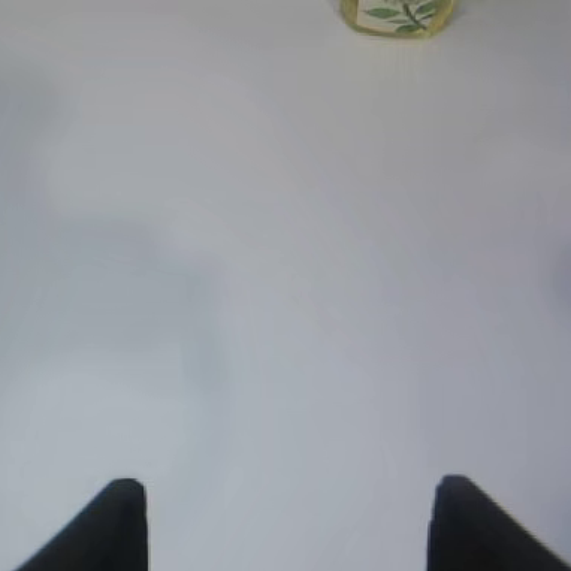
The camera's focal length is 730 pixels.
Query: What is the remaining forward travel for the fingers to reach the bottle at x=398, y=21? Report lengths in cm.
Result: 31.2 cm.
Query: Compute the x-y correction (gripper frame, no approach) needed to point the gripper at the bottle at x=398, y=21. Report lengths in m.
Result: 0.060 m right / 0.087 m up.
